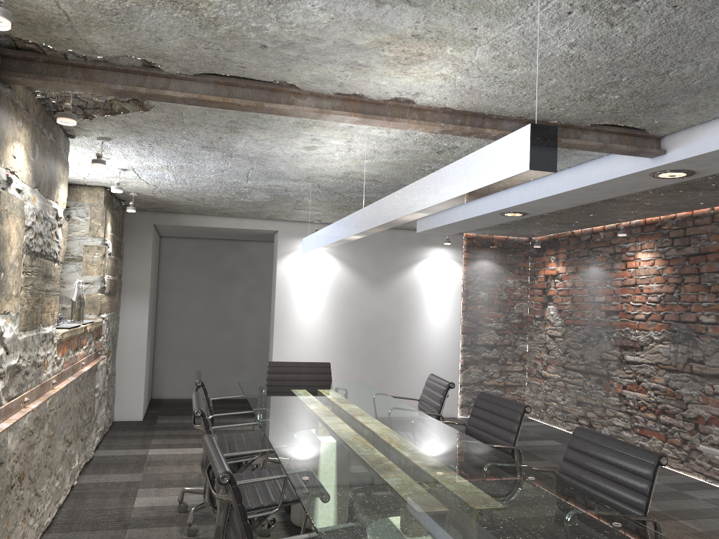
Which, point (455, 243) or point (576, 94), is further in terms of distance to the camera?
point (455, 243)

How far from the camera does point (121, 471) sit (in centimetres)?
452

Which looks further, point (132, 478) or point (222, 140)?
point (132, 478)

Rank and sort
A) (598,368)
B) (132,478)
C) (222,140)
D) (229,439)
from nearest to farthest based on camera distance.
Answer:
(222,140) < (229,439) < (132,478) < (598,368)

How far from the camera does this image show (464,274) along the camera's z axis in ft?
23.8

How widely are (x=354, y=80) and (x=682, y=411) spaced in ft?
10.1

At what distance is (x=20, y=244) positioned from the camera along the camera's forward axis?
2592 millimetres

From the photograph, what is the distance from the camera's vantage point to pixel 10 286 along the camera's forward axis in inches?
98.0

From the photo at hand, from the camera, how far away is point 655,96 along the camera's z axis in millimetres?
2447

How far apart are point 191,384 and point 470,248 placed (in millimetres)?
3827

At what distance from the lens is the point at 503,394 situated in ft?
20.3

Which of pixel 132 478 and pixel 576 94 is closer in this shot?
pixel 576 94

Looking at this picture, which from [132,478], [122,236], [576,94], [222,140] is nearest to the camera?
[576,94]

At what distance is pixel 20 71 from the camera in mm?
2291

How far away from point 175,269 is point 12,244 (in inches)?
212

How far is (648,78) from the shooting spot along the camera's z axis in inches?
88.9

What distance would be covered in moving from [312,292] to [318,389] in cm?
277

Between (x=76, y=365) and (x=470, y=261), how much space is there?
14.7 feet

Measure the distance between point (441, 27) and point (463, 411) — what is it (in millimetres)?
5774

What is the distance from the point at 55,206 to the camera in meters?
3.15

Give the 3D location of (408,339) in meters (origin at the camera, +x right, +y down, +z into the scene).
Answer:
(0.56, 0.80, 7.11)

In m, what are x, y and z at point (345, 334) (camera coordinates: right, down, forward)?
(-0.15, 0.72, 6.92)

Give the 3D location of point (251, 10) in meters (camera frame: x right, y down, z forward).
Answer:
(-0.32, -0.77, 1.85)
